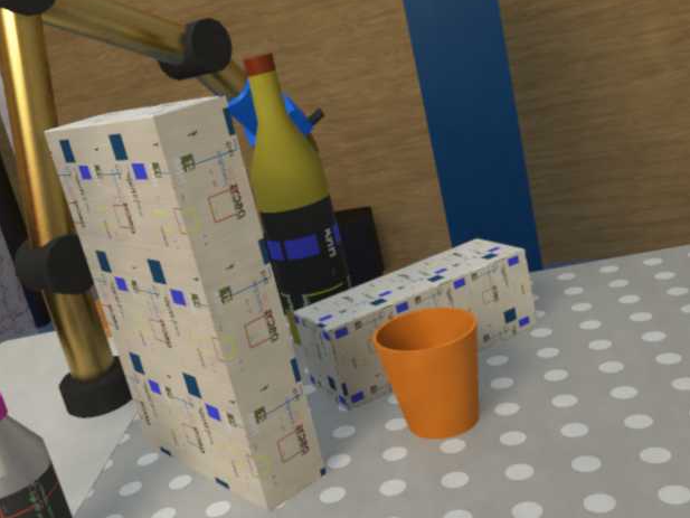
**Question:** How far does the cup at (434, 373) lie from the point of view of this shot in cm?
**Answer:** 59

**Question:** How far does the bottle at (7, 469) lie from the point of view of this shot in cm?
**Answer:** 50

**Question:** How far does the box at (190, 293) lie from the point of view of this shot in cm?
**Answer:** 53

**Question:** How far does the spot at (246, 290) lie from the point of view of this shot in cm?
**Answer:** 54

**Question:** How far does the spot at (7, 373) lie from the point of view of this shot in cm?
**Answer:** 98

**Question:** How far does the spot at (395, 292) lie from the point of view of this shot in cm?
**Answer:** 71

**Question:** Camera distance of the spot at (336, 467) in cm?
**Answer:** 61

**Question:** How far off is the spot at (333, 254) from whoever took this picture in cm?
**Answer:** 82

